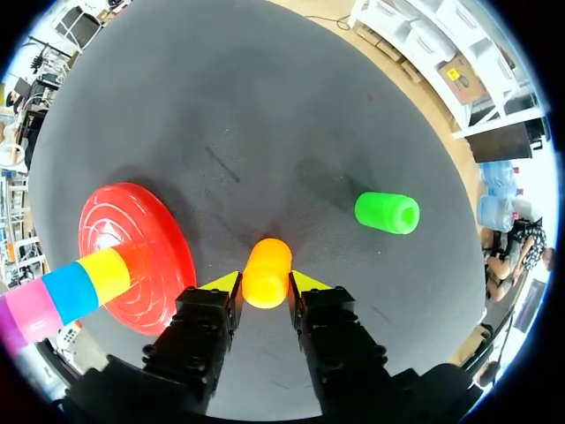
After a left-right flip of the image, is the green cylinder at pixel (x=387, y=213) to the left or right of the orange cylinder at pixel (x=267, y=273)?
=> left
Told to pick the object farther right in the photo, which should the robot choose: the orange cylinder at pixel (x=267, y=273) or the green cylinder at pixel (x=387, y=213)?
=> the green cylinder
